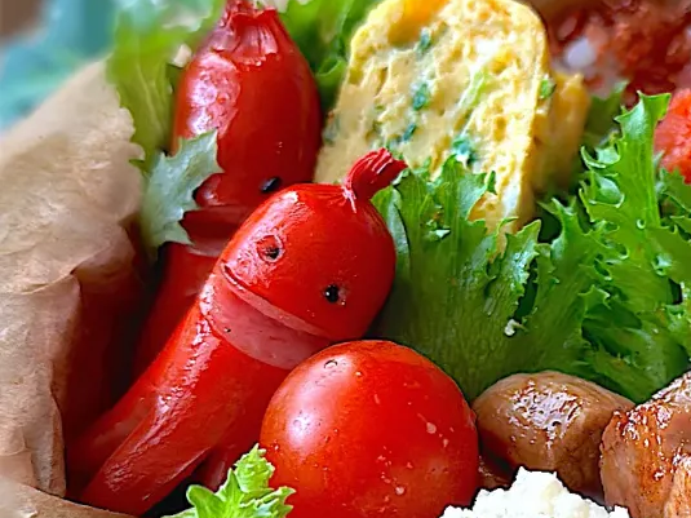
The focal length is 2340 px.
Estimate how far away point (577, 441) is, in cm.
25.9
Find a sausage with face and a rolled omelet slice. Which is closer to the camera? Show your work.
Sausage with face: at (246, 337), depth ≈ 26.7 cm
Rolled omelet slice: at (457, 92), depth ≈ 29.7 cm
Compare the depths: 26.7 < 29.7
Closer: sausage with face
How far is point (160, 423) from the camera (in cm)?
26.7
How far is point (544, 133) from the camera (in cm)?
29.2
